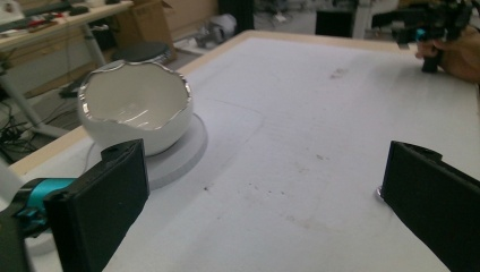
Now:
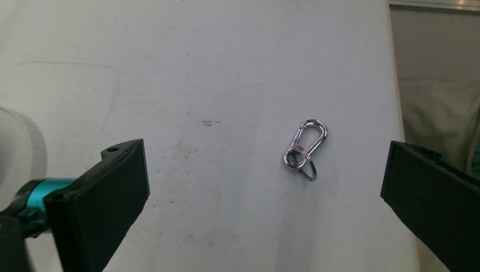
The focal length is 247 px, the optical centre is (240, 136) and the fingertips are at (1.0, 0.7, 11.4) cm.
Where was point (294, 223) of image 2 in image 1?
[378, 236]
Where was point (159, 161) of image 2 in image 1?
[280, 168]
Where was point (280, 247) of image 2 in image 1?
[362, 248]
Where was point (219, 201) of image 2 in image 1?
[318, 203]
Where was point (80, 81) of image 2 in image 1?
[239, 115]
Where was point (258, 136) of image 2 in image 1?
[357, 174]
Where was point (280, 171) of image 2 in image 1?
[371, 200]
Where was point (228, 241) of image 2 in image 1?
[320, 229]
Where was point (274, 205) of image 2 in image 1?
[362, 219]
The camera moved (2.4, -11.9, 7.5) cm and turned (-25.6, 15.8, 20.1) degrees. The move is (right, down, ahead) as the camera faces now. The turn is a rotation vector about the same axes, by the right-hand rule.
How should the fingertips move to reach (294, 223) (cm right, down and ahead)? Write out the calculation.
Match in image 1: (378, 236)
Lens distortion: small
Without the rotation = (378, 236) rotated by (25.6, -15.8, -20.1) degrees = (300, 84)
Disparity in y = 84 - 223 = -139 px
Pixels from centre = 84 - 136 = -52 px
Depth = (focal length * move down - pixels from centre * move ahead) / disparity = (247 * (-11.9) - (-52) * 7.5) / (-139) = (-2939.3 - (-390)) / (-139) = -2549.3 / (-139) = 18.3 cm
Right of the camera = (x - centre x) * depth / focal length = (294 - 240) * 18.3 / 247 = 4.0 cm
Down from the camera = (y - centre y) * depth / focal length = (223 - 136) * 18.3 / 247 = 6.4 cm
Offset = (right, down, depth) - fingertips = (4.0, 6.4, 18.3) - (1.0, 0.7, 11.4) = (3.0, 5.7, 6.9) cm
Between the fingers? no
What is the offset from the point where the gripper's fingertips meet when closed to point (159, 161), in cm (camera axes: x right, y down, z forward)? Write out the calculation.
Match in image 1: (280, 168)
Lens distortion: small
Without the rotation = (280, 168) rotated by (25.6, -15.8, -20.1) degrees = (201, 52)
Disparity in y = 52 - 161 = -109 px
Pixels from centre = 52 - 136 = -84 px
Depth = (focal length * move down - pixels from centre * move ahead) / disparity = (247 * (-11.9) - (-84) * 7.5) / (-109) = (-2939.3 - (-630)) / (-109) = -2309.3 / (-109) = 21.2 cm
Right of the camera = (x - centre x) * depth / focal length = (159 - 240) * 21.2 / 247 = -7.0 cm
Down from the camera = (y - centre y) * depth / focal length = (161 - 136) * 21.2 / 247 = 2.1 cm
Offset = (right, down, depth) - fingertips = (-7.0, 2.1, 21.2) - (1.0, 0.7, 11.4) = (-8.0, 1.4, 9.8) cm
Between the fingers? no
